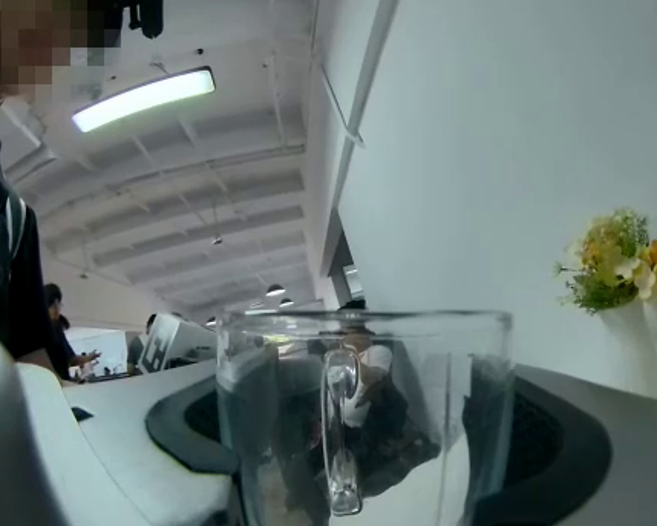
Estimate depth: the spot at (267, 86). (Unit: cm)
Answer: 202.5 cm.
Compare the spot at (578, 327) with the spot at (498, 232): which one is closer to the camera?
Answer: The spot at (578, 327).
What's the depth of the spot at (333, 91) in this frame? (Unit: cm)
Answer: 133.0 cm.
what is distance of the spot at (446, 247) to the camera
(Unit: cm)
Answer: 76.2 cm.
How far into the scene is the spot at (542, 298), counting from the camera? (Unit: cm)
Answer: 41.0 cm.
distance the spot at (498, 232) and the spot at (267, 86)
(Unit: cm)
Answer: 257.3 cm.
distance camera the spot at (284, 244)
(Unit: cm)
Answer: 571.9 cm.
